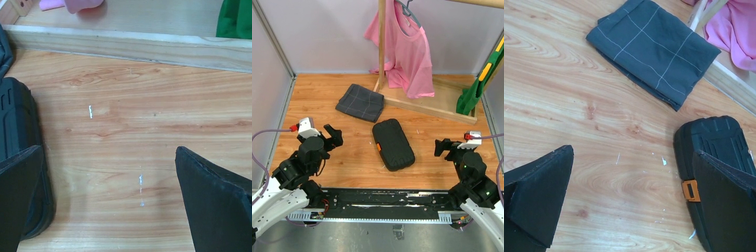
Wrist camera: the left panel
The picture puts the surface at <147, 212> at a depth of 29.3 centimetres.
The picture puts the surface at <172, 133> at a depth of 33.6 centimetres.
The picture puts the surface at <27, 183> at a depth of 12.5 centimetres.
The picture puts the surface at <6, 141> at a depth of 30.0 centimetres.
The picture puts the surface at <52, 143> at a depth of 36.3 centimetres.
